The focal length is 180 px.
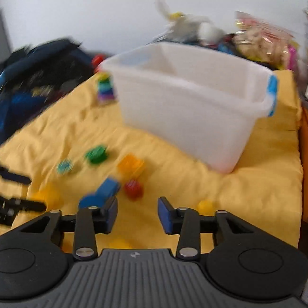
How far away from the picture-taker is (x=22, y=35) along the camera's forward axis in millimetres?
1069

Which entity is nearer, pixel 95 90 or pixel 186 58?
pixel 186 58

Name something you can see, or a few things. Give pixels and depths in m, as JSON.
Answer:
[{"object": "white bin", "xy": [187, 118], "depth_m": 0.236}]

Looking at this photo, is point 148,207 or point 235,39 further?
point 235,39

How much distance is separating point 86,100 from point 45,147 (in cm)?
17.8

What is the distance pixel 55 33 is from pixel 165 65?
3.903 feet

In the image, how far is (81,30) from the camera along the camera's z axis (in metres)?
0.86

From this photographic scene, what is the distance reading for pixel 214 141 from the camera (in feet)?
0.76

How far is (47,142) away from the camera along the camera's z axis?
322mm

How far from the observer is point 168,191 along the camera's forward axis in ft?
0.80

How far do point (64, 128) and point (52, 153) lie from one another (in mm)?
70

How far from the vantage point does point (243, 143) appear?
20.8 centimetres

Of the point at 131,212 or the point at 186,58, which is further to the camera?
the point at 186,58

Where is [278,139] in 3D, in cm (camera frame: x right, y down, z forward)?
(25.9, -3.3, 29.9)

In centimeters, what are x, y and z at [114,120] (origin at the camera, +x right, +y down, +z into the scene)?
(-8.4, -7.2, 36.8)

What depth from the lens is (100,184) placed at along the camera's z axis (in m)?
0.26

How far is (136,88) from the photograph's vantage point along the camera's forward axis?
25.9 cm

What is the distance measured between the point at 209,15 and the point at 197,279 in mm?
809
